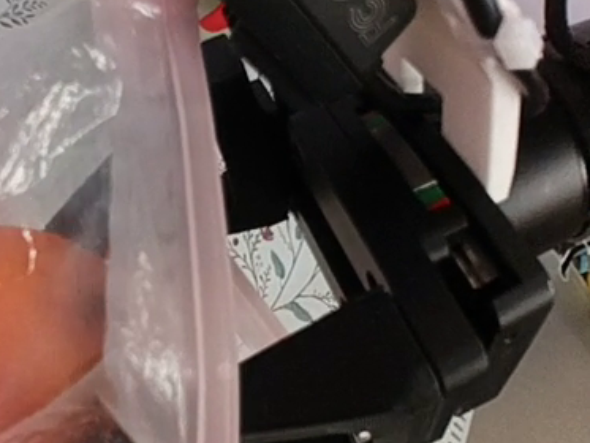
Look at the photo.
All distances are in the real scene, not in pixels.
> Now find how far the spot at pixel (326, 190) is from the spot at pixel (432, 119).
Approx. 2.9 centimeters
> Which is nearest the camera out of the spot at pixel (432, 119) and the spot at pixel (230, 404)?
The spot at pixel (230, 404)
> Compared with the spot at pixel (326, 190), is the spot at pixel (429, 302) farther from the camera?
No
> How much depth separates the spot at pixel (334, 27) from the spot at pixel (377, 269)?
Approx. 2.9 centimeters
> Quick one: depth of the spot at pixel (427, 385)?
Approx. 8.3 centimeters
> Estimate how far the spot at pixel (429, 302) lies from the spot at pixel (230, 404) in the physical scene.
Approx. 3.8 centimeters
